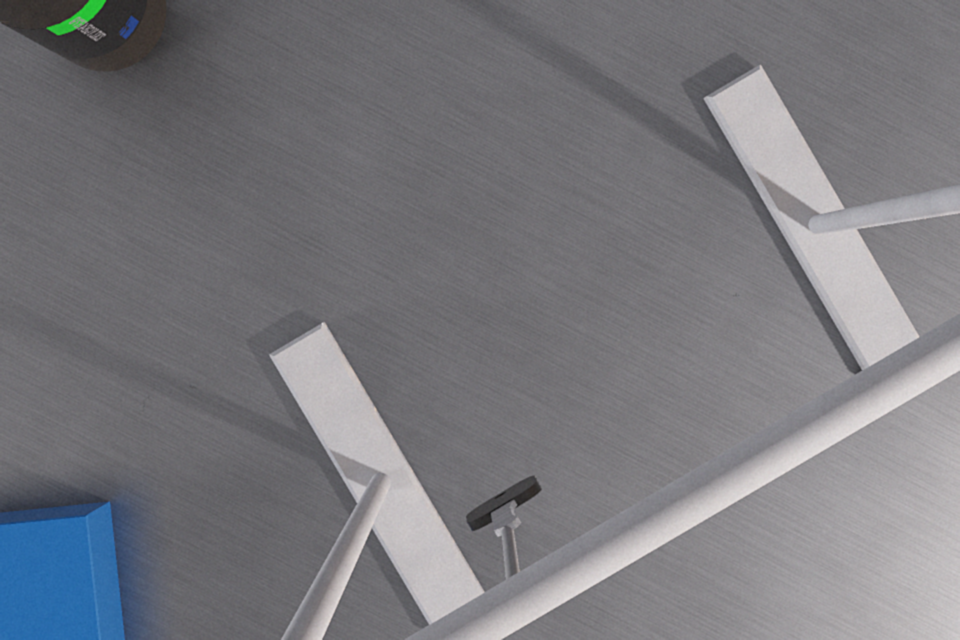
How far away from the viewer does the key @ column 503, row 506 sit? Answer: approximately 15.5 in
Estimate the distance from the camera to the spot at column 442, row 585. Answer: approximately 27.3 in
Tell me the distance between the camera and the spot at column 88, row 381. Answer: approximately 27.6 in
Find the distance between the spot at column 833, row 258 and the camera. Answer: approximately 27.1 in
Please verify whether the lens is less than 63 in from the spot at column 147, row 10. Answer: yes
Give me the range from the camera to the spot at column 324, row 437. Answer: approximately 27.2 in
